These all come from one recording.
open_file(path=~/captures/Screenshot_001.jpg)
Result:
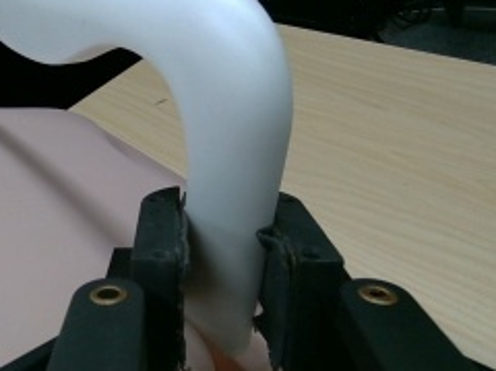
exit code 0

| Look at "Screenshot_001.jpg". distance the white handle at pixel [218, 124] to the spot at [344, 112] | 0.426 m |
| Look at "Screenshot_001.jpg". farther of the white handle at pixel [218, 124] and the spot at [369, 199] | the spot at [369, 199] |
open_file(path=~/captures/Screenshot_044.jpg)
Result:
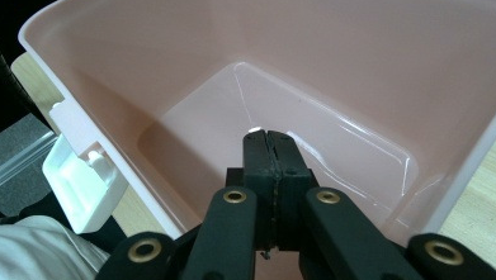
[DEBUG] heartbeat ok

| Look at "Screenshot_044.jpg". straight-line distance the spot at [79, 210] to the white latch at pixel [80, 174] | 0.016 m |
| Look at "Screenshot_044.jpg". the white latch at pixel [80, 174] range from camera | 0.115 m |
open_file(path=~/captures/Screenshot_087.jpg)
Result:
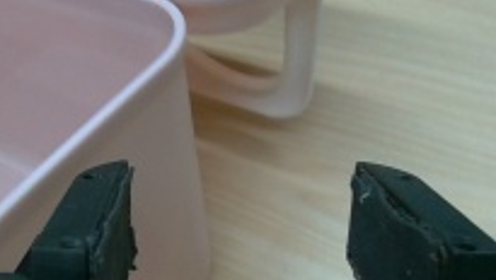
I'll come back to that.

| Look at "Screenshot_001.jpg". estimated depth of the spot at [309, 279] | 0.076 m |
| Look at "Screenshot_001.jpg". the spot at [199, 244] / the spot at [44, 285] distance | 0.060 m |
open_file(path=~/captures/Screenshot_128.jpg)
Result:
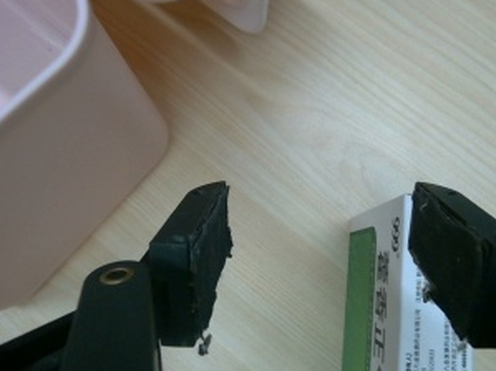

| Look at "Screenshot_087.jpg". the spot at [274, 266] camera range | 0.237 m |
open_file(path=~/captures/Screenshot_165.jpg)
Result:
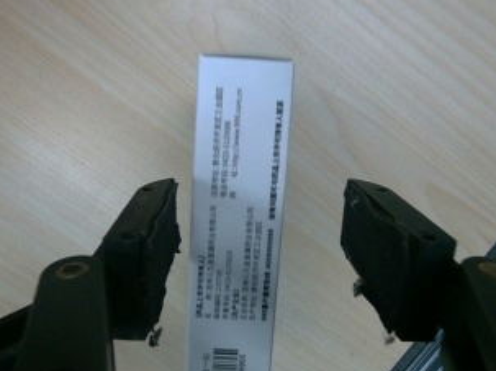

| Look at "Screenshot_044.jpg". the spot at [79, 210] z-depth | 0.108 m |
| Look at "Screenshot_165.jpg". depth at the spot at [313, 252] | 0.212 m |
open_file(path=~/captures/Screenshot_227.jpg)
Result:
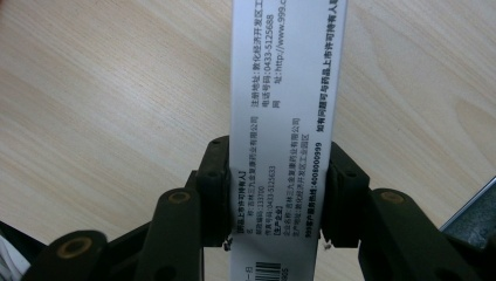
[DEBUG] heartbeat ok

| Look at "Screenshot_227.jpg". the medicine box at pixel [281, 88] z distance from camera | 0.056 m |
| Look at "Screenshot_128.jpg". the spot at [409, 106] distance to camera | 0.244 m |
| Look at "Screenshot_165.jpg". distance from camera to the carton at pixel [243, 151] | 0.105 m |
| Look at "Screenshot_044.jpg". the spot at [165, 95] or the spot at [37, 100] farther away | the spot at [37, 100] |
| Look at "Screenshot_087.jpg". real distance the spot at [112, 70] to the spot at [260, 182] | 0.114 m |
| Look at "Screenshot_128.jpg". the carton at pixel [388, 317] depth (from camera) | 0.142 m |
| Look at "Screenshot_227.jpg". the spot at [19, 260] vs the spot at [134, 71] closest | the spot at [134, 71] |
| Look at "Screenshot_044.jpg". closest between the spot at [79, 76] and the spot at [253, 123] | the spot at [79, 76] |
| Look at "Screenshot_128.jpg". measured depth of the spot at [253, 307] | 0.224 m |
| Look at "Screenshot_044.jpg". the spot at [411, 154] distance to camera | 0.205 m |
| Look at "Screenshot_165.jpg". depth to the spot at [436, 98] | 0.207 m |
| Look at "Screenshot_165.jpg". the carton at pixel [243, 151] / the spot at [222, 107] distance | 0.014 m |
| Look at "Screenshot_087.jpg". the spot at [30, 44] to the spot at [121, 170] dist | 0.133 m |
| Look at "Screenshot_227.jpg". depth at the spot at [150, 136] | 0.169 m |
